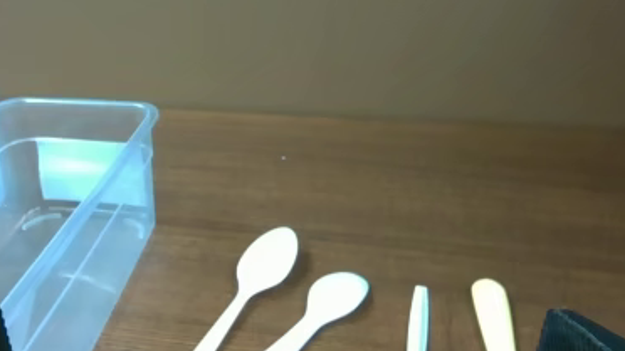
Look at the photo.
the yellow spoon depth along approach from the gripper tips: 21.7 cm
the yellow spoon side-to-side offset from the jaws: right by 14.4 cm
